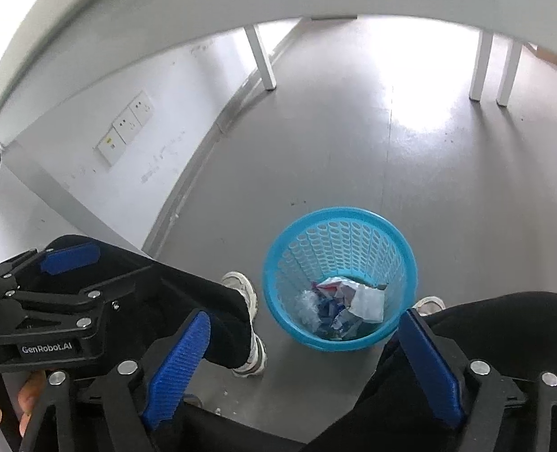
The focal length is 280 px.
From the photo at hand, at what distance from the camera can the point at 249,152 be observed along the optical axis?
3.444 feet

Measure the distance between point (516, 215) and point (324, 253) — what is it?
0.640 meters

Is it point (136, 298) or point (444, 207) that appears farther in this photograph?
point (444, 207)

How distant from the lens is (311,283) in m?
0.656

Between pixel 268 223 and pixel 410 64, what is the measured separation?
1185 mm

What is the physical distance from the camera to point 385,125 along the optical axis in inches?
37.61

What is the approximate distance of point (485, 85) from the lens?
98.8 centimetres

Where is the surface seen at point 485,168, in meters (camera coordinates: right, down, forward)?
(0.702, -0.211, 0.741)

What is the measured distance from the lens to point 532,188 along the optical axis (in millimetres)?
645

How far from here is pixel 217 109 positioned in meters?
1.112

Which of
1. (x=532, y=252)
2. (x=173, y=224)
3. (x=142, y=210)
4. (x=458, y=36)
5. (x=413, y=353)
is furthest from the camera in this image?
(x=458, y=36)

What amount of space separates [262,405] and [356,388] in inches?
9.00

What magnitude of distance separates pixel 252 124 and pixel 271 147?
20.7cm

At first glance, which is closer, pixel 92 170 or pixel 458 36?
pixel 92 170

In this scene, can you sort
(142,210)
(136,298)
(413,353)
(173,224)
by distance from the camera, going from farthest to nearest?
(173,224), (142,210), (136,298), (413,353)

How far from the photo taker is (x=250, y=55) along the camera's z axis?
1.262 meters

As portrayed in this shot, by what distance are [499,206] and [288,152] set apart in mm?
759

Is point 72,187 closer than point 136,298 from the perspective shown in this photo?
No

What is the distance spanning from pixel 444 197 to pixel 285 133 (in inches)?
25.16

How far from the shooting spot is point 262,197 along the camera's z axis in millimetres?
905

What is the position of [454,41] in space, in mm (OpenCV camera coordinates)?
(1180, -1329, 1311)

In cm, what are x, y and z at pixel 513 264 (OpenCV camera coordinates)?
(65.0, 10.0, 55.7)

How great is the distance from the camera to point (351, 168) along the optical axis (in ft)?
2.881
